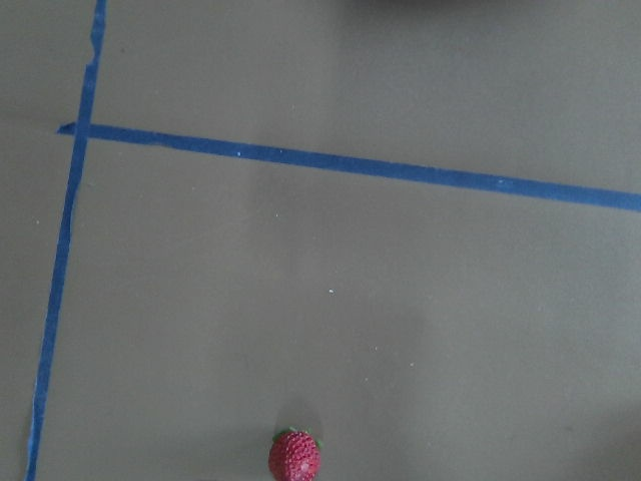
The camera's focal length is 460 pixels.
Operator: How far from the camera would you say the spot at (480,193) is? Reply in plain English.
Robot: Close to 28.1 centimeters.
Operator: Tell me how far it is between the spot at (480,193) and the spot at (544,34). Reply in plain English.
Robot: approx 10.2 centimeters
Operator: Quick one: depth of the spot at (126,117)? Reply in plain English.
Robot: Looks like 31.1 centimeters.
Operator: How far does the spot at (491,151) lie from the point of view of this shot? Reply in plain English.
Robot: 28.0 centimeters, roughly.
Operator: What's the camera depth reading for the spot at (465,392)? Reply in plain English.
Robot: Estimated at 28.2 centimeters.
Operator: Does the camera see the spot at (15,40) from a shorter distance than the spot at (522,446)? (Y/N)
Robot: N
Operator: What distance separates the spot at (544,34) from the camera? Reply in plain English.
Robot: 27.6 centimeters from the camera.
